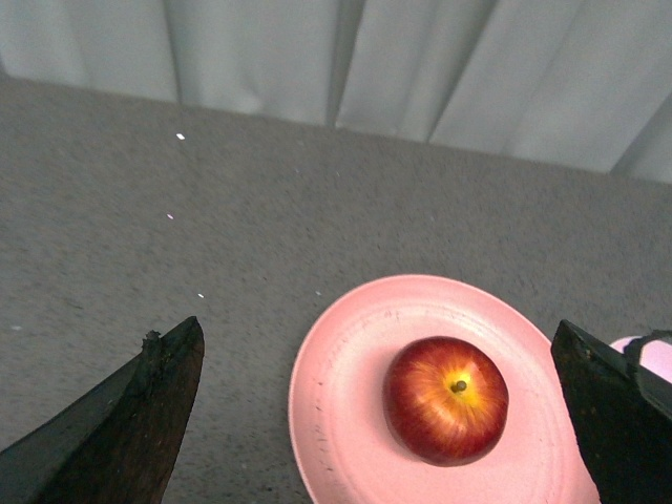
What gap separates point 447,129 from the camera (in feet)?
1.76

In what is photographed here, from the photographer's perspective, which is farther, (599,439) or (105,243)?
(105,243)

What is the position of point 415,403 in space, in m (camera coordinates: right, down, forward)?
(0.048, 0.087, 0.251)

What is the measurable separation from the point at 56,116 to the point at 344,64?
0.34m

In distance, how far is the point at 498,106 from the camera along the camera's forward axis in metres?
0.51

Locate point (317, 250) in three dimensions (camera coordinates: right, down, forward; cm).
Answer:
(-1.7, -0.8, 40.9)

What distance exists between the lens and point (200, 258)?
381mm

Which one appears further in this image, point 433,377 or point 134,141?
point 134,141

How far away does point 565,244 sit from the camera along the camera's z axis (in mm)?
479

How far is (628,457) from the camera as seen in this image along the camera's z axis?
0.08 meters

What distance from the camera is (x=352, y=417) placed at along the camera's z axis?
30.5 cm

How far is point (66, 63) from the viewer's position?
1.627 ft

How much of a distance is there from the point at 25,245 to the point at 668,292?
645 millimetres

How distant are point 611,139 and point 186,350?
632 mm

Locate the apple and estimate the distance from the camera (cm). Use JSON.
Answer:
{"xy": [444, 399], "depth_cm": 25.0}

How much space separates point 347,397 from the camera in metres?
0.31

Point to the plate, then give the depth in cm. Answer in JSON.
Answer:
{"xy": [341, 389], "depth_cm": 31.7}

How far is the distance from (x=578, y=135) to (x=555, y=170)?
0.05 m
